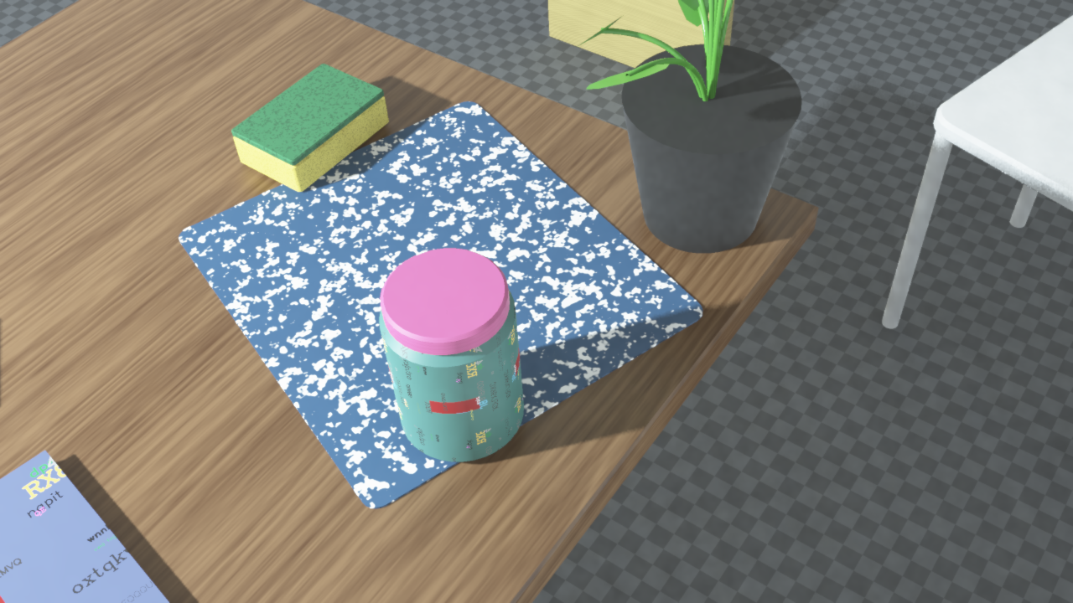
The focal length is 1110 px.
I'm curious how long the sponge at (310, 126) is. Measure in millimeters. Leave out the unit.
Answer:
118
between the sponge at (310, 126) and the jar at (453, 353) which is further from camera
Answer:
sponge
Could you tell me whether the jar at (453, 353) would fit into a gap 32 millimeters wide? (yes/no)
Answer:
No
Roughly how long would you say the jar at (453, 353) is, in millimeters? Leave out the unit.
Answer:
137
